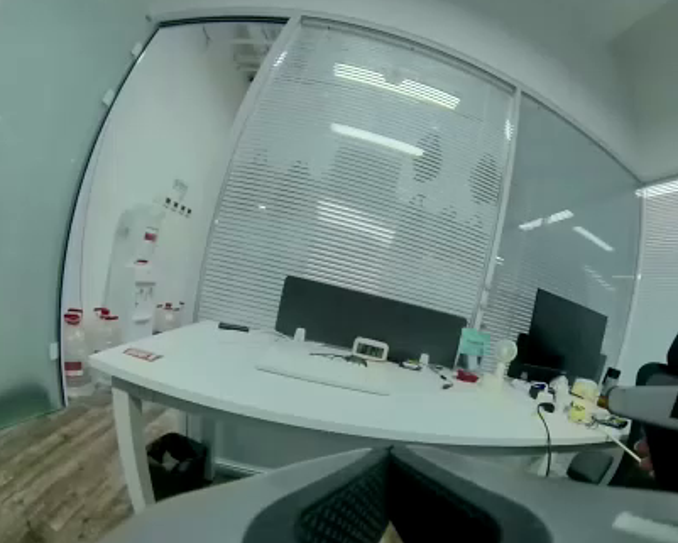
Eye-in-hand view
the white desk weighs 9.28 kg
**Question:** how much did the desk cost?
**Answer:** can't tell from the photo

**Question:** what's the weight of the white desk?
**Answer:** 9.28 kg

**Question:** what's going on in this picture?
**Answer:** it's an office with a white desk holding a dark divider, a monitor and some small items, with blinds behind a glass partition and big water bottles off to the left.

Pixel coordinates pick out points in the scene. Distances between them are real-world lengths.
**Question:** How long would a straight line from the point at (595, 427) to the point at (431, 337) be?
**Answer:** ~74.1 centimetres

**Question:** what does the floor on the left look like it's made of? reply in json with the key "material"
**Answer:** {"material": "wood"}

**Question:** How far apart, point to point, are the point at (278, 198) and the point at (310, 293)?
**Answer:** ~43.4 centimetres

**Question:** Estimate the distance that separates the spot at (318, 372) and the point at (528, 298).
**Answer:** ~112.0 centimetres

